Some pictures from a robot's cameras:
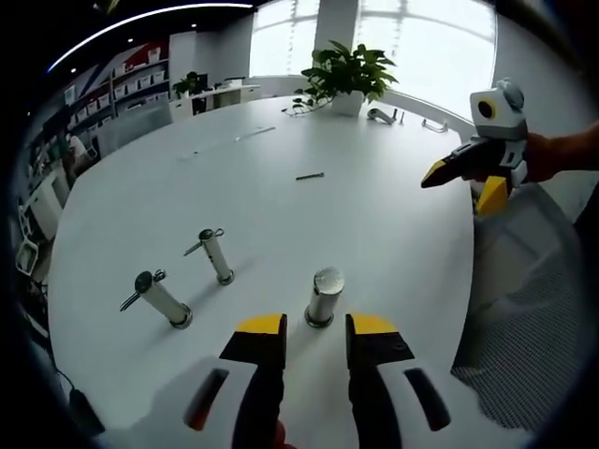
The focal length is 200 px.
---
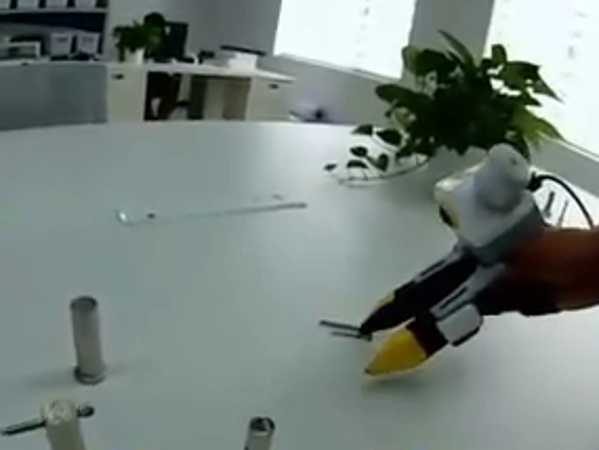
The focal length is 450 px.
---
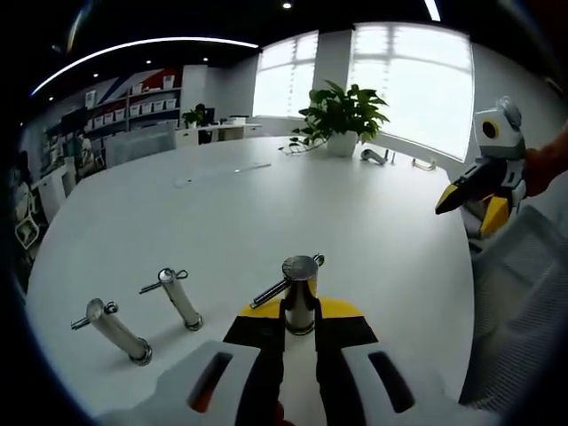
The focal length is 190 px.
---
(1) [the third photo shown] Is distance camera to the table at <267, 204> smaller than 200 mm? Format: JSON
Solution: {"estimate": false}
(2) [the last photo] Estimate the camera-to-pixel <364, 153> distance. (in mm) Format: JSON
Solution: {"estimate_mm": 849}
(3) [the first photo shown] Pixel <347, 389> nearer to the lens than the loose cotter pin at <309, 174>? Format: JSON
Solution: {"estimate": true}
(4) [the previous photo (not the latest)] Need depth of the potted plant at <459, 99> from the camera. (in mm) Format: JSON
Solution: {"estimate_mm": 868}
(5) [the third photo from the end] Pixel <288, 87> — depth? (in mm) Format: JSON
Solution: {"estimate_mm": 2696}
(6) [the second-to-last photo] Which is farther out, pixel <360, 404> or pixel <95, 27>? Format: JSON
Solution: {"estimate": "pixel <95, 27>"}
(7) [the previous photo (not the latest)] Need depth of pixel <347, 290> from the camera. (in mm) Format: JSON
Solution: {"estimate_mm": 483}
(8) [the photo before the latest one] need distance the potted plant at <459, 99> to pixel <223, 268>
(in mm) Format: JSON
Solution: {"estimate_mm": 653}
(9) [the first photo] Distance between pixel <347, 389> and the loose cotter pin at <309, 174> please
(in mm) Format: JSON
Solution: {"estimate_mm": 316}
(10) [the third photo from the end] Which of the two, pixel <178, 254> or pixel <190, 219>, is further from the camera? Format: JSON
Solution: {"estimate": "pixel <190, 219>"}
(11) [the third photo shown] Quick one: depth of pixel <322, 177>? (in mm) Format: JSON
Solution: {"estimate_mm": 502}
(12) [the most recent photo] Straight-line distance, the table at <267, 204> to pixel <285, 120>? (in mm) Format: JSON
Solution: {"estimate_mm": 3344}
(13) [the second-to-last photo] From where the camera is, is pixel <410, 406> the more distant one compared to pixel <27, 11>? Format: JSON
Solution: {"estimate": false}
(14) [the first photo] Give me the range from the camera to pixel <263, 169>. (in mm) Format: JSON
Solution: {"estimate_mm": 340}
